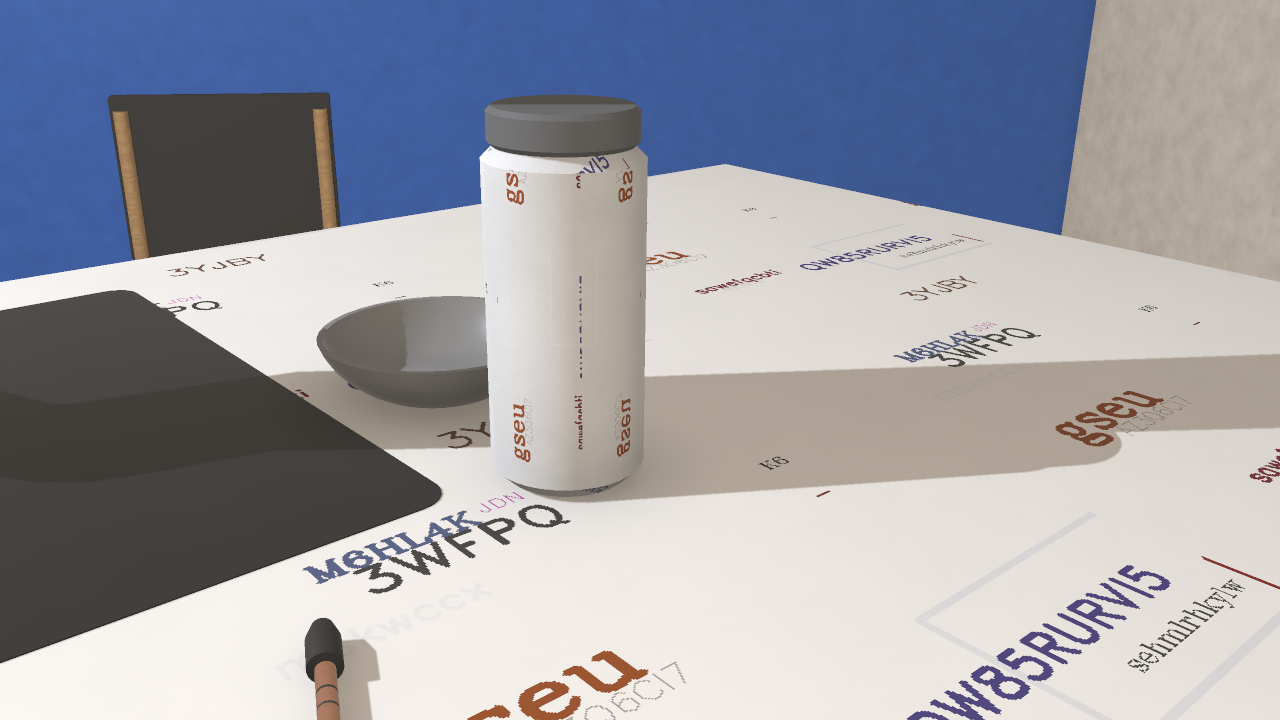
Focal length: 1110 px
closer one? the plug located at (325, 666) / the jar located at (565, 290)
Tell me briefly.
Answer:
The plug, I think.
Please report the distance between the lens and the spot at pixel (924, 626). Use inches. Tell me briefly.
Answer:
14.5 inches or so.
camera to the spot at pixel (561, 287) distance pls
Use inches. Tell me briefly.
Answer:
Somewhere near 16.2 inches.
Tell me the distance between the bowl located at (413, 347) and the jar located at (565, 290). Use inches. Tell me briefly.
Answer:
Somewhere around 7.7 inches.
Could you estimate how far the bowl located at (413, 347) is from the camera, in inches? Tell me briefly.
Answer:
I'd say 23.0 inches.
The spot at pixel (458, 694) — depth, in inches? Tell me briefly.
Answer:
Depth: 13.1 inches.
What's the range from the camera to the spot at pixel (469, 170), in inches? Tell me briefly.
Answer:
I'd say 135.5 inches.
